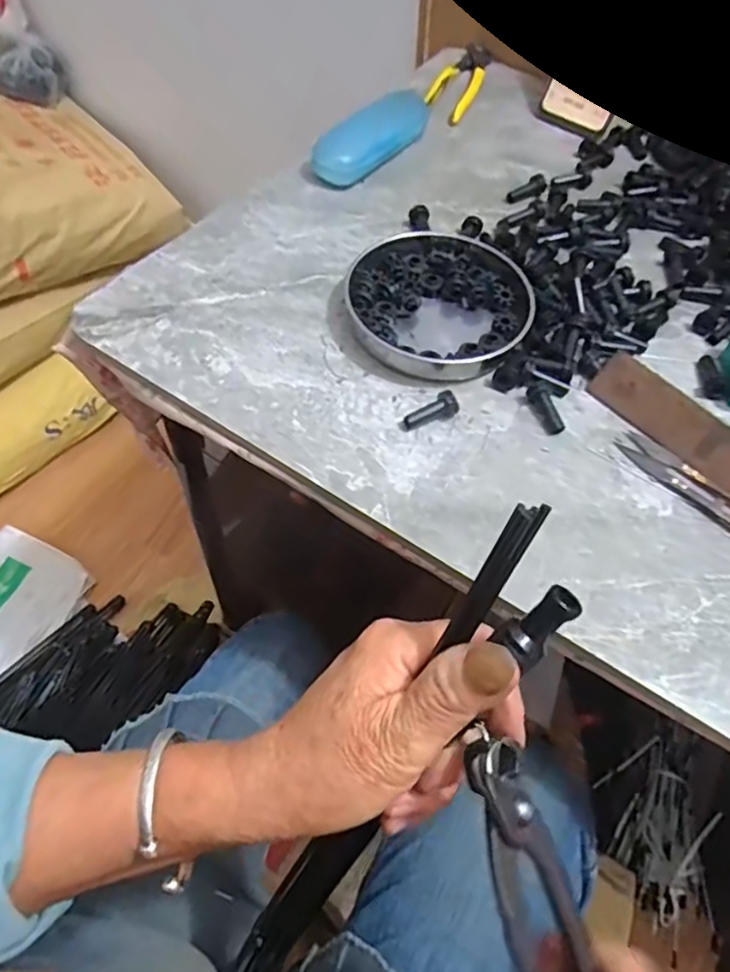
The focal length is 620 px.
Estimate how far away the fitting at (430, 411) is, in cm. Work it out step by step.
Opposite edges: (403, 430), (455, 396)
Physical span across the line of sight ≈ 4.3 cm
Span in pixels = √((455 - 403)² + (430 - 396)²) = 62 px
Distance from the camera = focal length · physical span / span in pixels = 620 · 4.3 / 62 = 43.0 cm
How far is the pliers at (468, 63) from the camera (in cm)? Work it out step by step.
Opposite edges: (491, 58), (448, 123)
Physical span across the line of sight ≈ 8.8 cm
Span in pixels = √((491 - 448)² + (123 - 58)²) = 78 px
Distance from the camera = focal length · physical span / span in pixels = 620 · 8.8 / 78 = 69.9 cm
